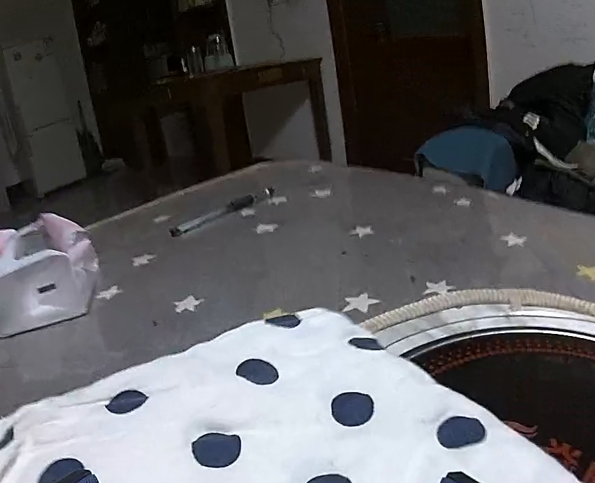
What depth would a depth sensor at the camera report for the point at (268, 20)?
a. 16.9 ft
b. 9.7 ft
Answer: b
what depth is the point at (208, 232) at
a. 1.8 ft
b. 1.0 ft
Answer: a
Can you tell how far the point at (338, 142) is from the camera?
a. 9.7 ft
b. 16.3 ft
Answer: a
